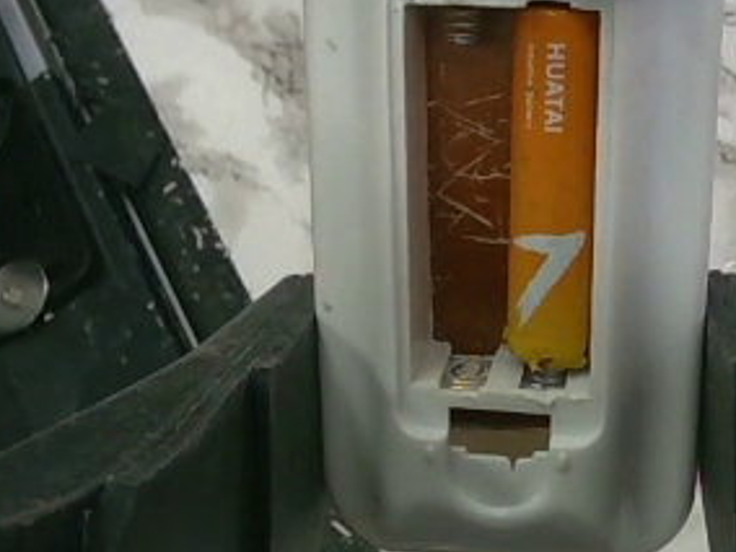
Prompt: Depth estimate for the white remote control at (514, 447), please. (Unit: m) Leave out the unit.
Response: 0.124

Prompt: For the point at (571, 317) and the point at (242, 193), whose distance to the camera is larger?
Response: point at (242, 193)

Prompt: Can you tell me whether the point at (597, 527) or the point at (11, 514) is closer to the camera?
Response: point at (11, 514)

Prompt: If you stretched a string from the white remote control at (514, 447) straight to the point at (729, 374), how long would it be? (Unit: m) Leave out the unit.
Response: 0.028

